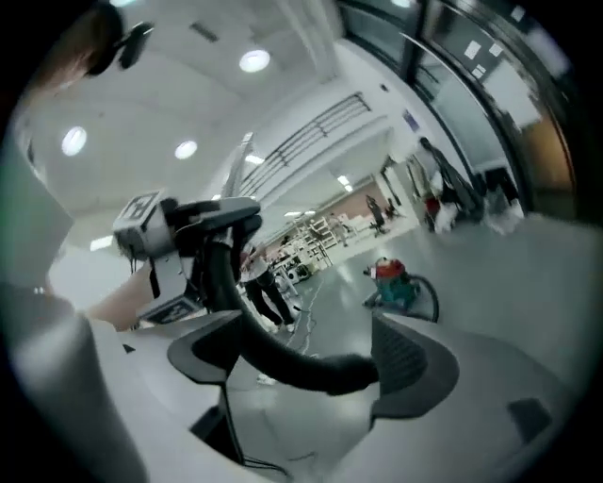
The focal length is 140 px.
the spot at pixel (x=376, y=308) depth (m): 1.3
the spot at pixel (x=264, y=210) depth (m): 4.3
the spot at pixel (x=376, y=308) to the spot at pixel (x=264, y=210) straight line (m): 4.0
